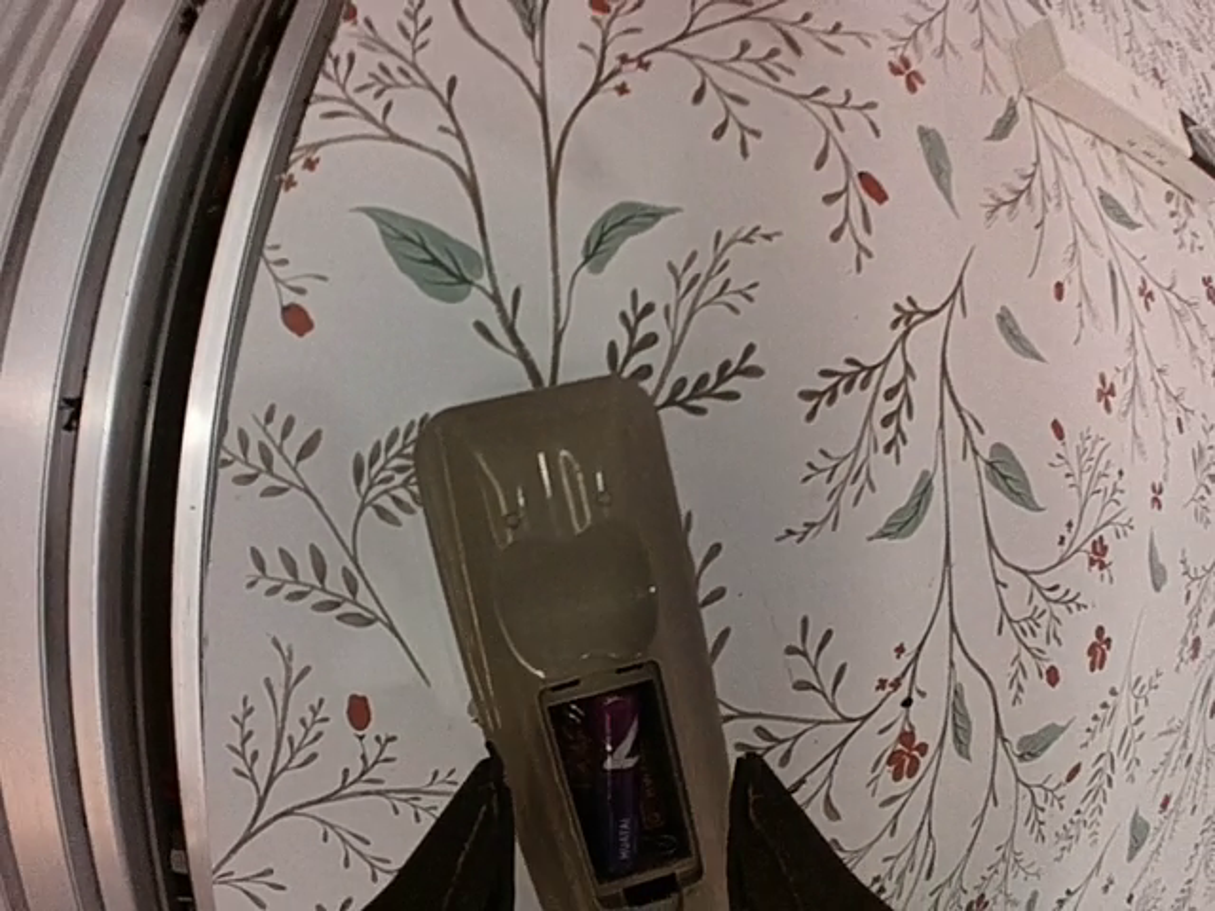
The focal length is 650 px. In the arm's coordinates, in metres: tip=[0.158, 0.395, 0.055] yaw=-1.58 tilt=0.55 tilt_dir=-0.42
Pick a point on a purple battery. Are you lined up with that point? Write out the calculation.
Purple battery: at (617, 710)
Where the gripper would land: (588, 730)
Error right in the image ≈ 0.006 m
Error up in the image ≈ 0.004 m
Image right, in the arm's axes = (cos(yaw), sin(yaw)) = (cos(-1.58), sin(-1.58)) = (-0.009, -1.000)
Image up, in the arm's axes = (-sin(yaw), cos(yaw)) = (1.000, -0.009)
Move = error right * image right + error up * image up = 0.006 * (-0.009, -1.000) + 0.004 * (1.000, -0.009) = (0.004, -0.006) m
Goal = tip + move = (0.158, 0.395) + (0.004, -0.006) = (0.162, 0.389) m
Distance to move = sqrt(0.004^2 + (-0.006)^2) = 0.007 m
Lined up (within 0.02 m)? 0.007 < 0.02, so yes
